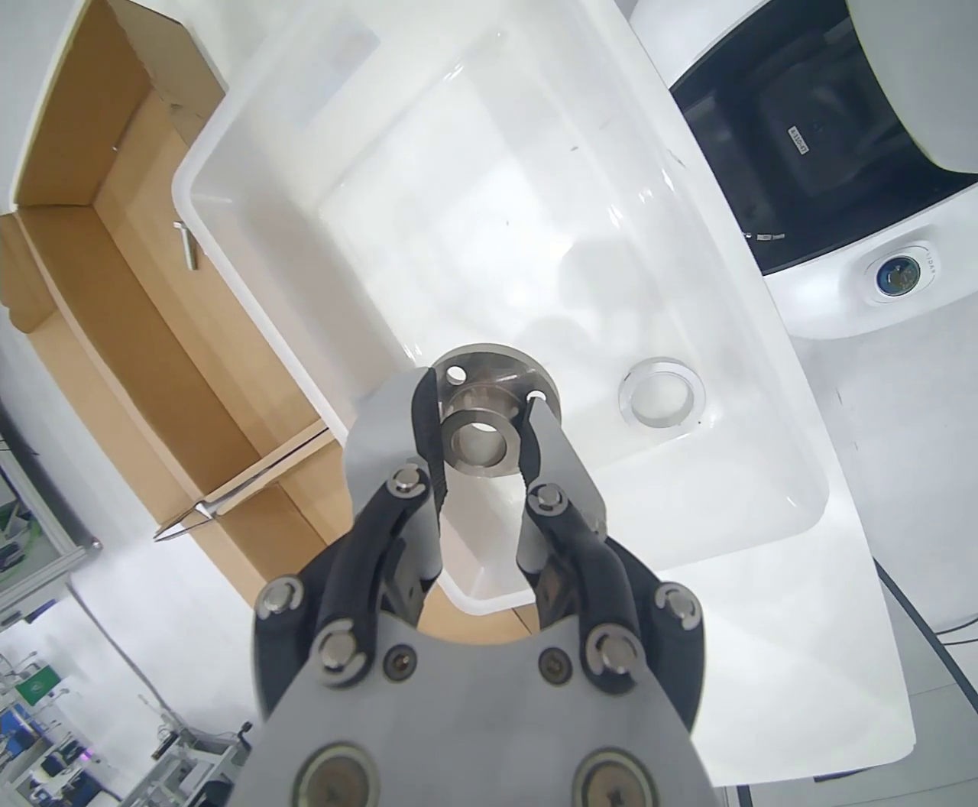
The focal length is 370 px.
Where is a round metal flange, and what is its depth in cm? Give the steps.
Location: (487, 385)
Edges: (491, 344), (507, 474)
Apparent size = √((507 − 491)² + (474 − 344)²) = 131 px
Real size ≈ 4.9 cm
Distance = focal length × real size ÷ apparent size = 370 × 4.9 ÷ 131 = 13.8 cm
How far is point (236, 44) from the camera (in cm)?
23.5
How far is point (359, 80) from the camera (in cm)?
22.5
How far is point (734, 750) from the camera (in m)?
0.33
